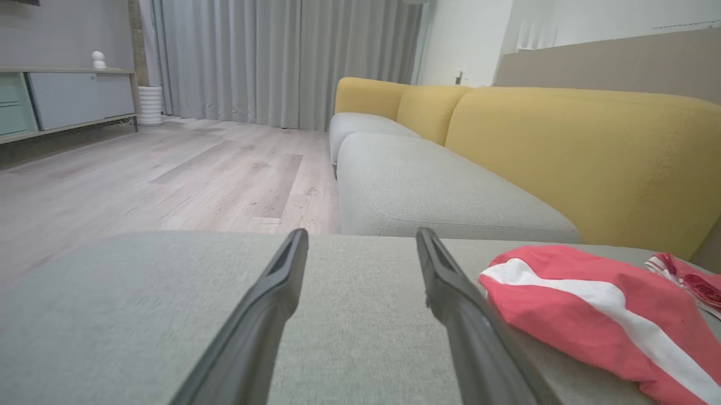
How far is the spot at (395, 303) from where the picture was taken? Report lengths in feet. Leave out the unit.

0.9

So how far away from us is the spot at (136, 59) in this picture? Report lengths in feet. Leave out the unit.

8.0

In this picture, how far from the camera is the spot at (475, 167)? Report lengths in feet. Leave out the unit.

3.4

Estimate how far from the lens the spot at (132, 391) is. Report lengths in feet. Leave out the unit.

0.6

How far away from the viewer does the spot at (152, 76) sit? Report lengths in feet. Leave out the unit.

9.3

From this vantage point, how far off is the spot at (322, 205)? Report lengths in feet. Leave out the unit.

4.6

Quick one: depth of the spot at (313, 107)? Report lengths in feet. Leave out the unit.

11.2

